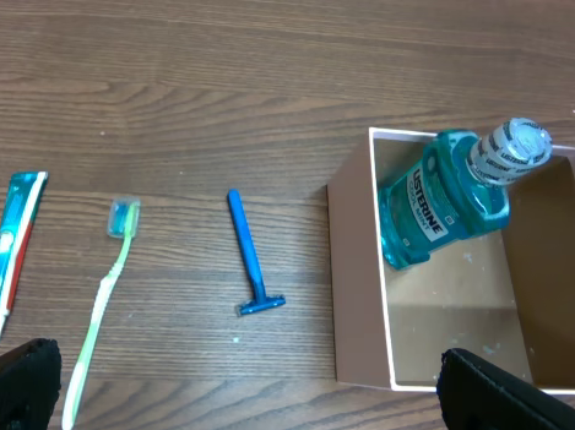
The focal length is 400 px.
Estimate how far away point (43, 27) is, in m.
0.415
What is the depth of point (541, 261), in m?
0.352
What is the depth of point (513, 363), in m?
0.358
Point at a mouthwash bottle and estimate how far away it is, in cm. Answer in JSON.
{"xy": [444, 206], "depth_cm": 26.4}
